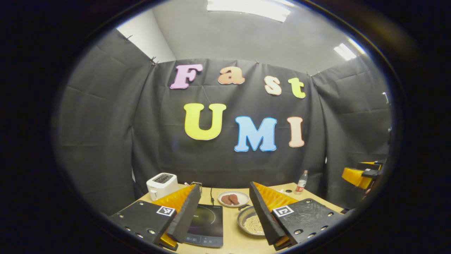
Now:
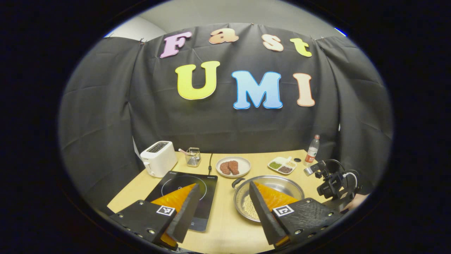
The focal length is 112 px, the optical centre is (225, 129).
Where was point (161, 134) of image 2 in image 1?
[162, 166]
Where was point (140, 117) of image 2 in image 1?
[142, 145]
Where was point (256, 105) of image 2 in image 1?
[254, 148]
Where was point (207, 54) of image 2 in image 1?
[215, 94]
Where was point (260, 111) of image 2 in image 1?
[257, 153]
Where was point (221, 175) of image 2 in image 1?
[224, 205]
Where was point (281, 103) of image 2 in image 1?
[275, 146]
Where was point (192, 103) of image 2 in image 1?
[196, 142]
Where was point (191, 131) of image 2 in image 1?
[193, 167]
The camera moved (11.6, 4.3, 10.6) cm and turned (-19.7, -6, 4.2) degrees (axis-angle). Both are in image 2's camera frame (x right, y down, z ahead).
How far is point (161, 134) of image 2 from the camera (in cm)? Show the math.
Match in image 1: (162, 166)
Lens distortion: too large to triangulate
Depth ≈ 91.3 cm
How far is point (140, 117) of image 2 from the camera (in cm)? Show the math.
Match in image 1: (142, 145)
Lens distortion: too large to triangulate
Depth ≈ 84.8 cm
